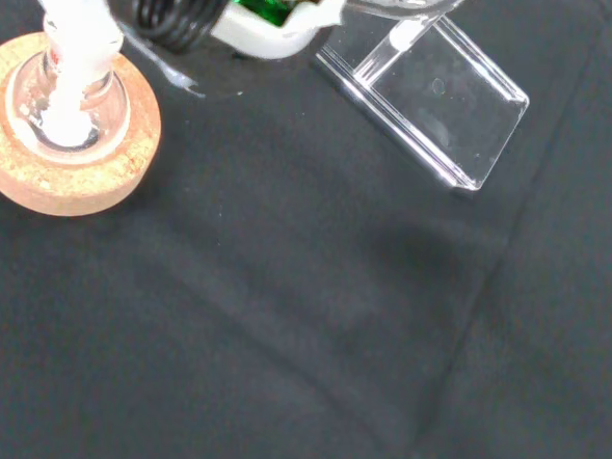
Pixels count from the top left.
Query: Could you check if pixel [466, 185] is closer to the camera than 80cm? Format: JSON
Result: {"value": true}
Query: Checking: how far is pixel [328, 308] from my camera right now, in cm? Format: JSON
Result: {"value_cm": 33.7}
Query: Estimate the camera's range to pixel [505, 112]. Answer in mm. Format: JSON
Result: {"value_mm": 436}
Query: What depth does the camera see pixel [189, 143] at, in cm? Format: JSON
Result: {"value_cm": 33.0}
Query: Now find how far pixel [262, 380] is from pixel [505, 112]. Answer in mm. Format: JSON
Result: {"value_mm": 254}
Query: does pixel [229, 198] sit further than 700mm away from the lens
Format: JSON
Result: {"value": false}
